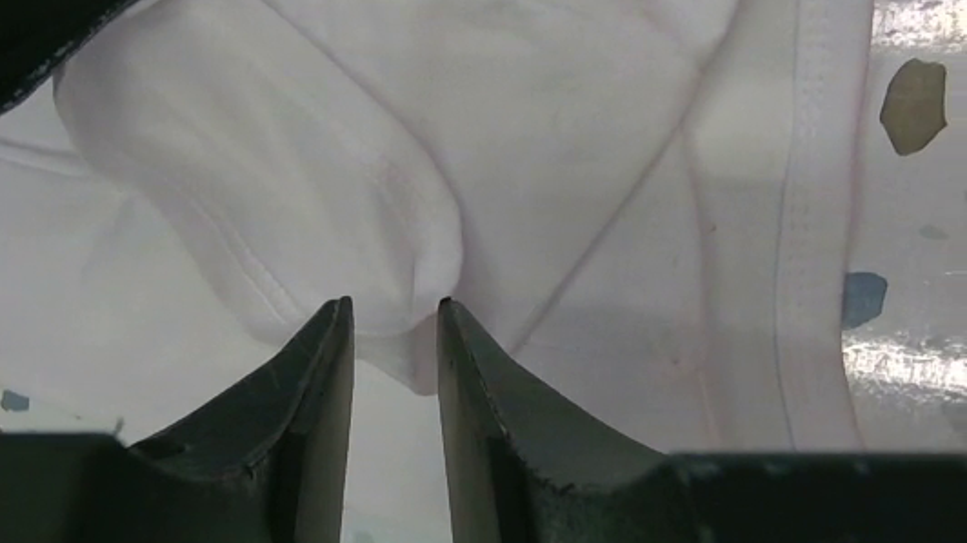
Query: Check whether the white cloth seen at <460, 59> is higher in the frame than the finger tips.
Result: yes
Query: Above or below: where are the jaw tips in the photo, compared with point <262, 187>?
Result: below
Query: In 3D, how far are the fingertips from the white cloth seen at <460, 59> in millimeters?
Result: 79 mm
